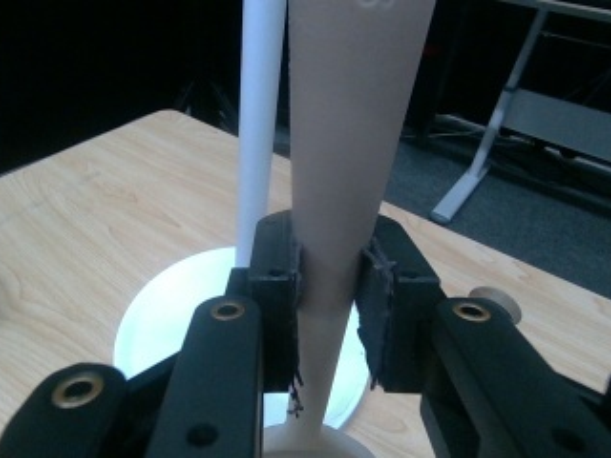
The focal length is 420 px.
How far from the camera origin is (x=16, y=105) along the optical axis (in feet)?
4.179

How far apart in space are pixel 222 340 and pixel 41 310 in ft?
1.213

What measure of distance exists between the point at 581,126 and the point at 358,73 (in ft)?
5.491

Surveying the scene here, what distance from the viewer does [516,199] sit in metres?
1.666

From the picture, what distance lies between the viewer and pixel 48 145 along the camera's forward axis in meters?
1.426

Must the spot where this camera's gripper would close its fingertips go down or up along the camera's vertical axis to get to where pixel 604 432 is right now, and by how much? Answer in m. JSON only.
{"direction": "down", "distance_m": 0.017}

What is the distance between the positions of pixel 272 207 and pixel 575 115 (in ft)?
4.469

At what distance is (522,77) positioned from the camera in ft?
4.803

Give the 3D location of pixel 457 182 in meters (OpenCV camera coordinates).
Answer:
(0.592, -0.183, 1.657)

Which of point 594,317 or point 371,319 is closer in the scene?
point 371,319

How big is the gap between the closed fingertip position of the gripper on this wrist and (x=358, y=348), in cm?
25.3

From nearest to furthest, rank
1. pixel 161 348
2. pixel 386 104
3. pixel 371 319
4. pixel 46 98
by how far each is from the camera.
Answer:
pixel 386 104 < pixel 371 319 < pixel 161 348 < pixel 46 98

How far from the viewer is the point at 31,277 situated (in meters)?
0.380

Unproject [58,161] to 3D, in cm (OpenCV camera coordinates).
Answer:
(-32.6, -8.9, 52.9)

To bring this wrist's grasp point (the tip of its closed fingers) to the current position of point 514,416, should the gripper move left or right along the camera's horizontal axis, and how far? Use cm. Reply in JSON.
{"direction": "right", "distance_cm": 2.2}

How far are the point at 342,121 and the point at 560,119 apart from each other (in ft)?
5.483

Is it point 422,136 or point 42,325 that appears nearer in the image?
point 42,325

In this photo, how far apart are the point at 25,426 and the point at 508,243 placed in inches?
62.18

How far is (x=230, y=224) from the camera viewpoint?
1.532 ft

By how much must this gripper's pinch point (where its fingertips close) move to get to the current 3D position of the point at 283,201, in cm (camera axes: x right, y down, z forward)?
(-3.0, -4.0, 39.7)

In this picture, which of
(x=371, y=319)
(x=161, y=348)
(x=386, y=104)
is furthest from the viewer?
(x=161, y=348)

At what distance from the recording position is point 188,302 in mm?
364

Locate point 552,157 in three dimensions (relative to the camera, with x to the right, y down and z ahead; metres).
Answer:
(1.116, -0.324, 1.927)

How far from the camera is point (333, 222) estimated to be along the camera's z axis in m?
0.080

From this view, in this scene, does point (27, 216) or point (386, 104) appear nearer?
point (386, 104)

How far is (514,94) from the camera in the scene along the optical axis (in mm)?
1489

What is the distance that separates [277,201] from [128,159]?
21.7 cm
